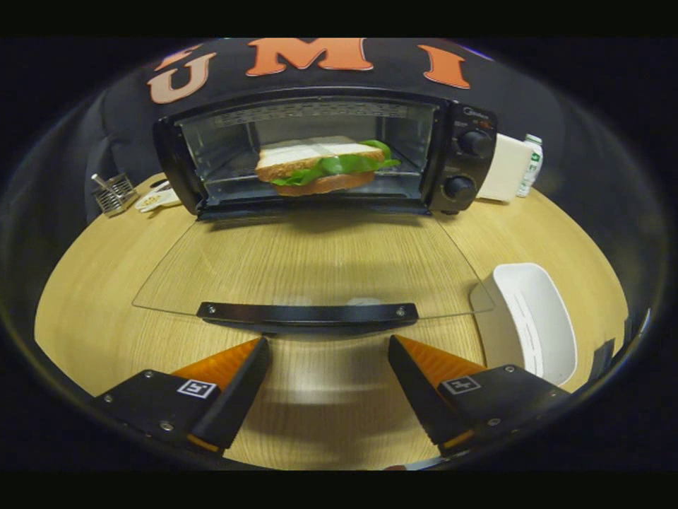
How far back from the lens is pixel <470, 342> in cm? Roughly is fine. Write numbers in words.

seventeen centimetres

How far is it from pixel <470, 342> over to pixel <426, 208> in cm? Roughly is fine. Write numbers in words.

eighteen centimetres

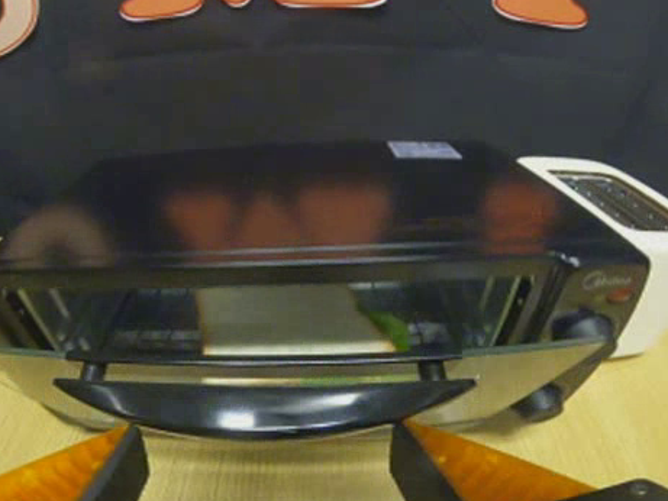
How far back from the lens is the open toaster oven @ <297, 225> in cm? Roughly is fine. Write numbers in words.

twenty-six centimetres

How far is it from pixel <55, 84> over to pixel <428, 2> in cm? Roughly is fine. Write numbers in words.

fifty-five centimetres

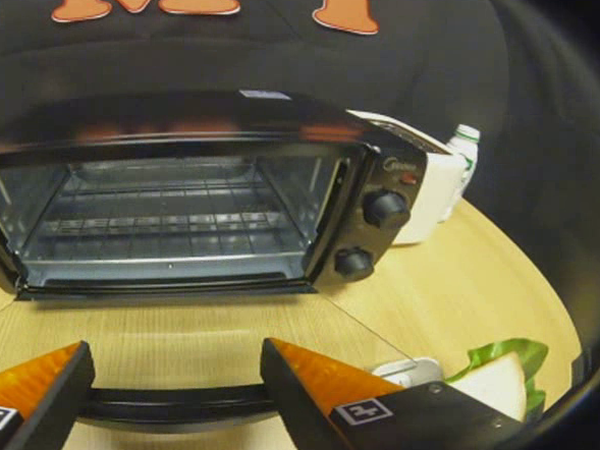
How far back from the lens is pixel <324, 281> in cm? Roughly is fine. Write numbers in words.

thirty-two centimetres

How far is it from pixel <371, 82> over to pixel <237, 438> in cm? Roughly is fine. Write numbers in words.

seventy-four centimetres

